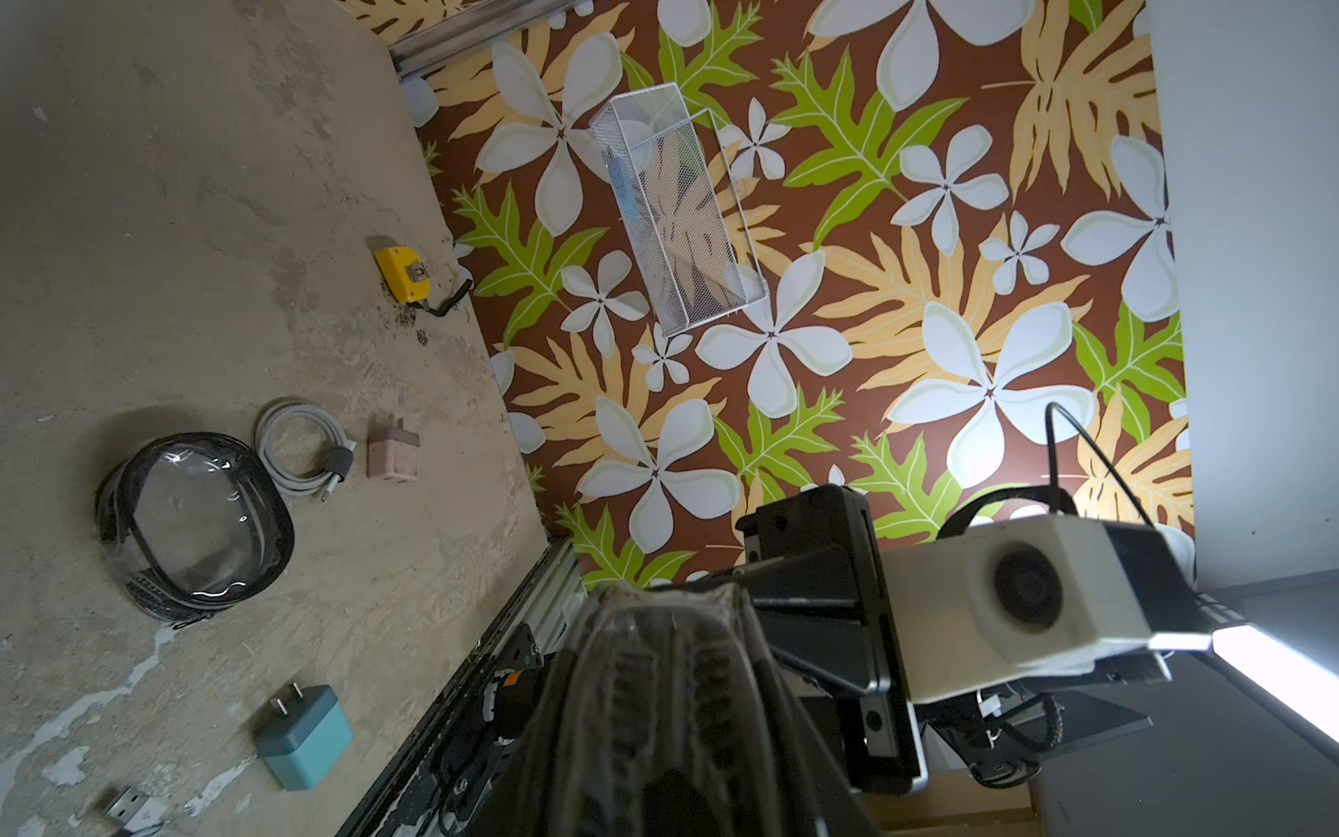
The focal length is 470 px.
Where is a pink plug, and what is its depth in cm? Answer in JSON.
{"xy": [392, 446], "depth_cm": 44.5}
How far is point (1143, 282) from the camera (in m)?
0.623
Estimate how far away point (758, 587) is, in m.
0.154
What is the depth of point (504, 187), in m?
0.722
